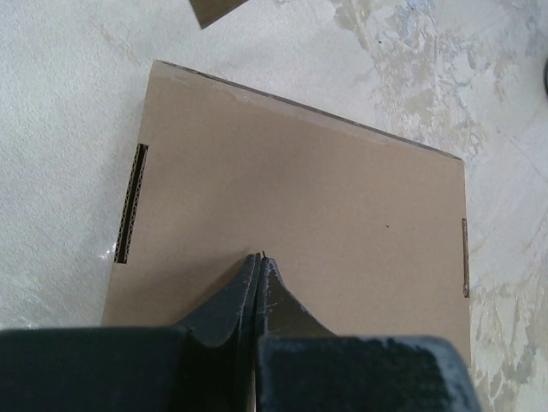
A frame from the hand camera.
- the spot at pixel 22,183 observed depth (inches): 6.0
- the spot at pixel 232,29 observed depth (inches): 8.2
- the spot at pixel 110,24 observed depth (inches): 7.1
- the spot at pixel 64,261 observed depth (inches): 6.0
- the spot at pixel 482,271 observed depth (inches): 10.3
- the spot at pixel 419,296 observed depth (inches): 7.6
